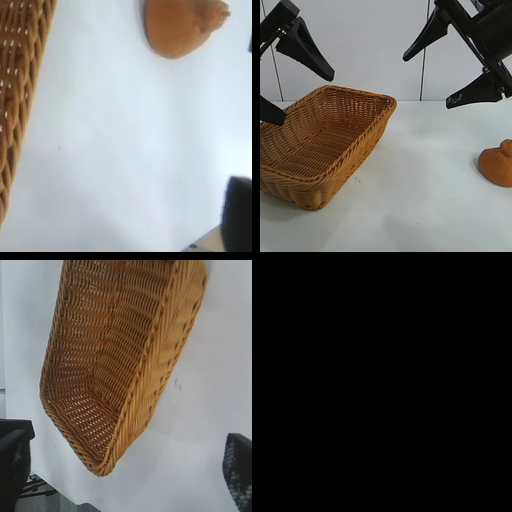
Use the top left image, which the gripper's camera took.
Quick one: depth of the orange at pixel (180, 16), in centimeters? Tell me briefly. From where the picture was taken, the orange at pixel (180, 16) is about 42.8cm away.
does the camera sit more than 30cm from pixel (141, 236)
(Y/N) Y
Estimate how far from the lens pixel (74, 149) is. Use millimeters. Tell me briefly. In this image, the depth of pixel (74, 149) is roughly 382mm.
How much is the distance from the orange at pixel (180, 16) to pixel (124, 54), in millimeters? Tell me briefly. distance from the orange at pixel (180, 16) to pixel (124, 54) is roughly 65mm
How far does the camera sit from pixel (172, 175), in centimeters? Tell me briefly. Looking through the camera, pixel (172, 175) is about 52.1cm away.
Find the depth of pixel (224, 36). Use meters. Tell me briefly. Looking through the camera, pixel (224, 36) is about 0.590m away.
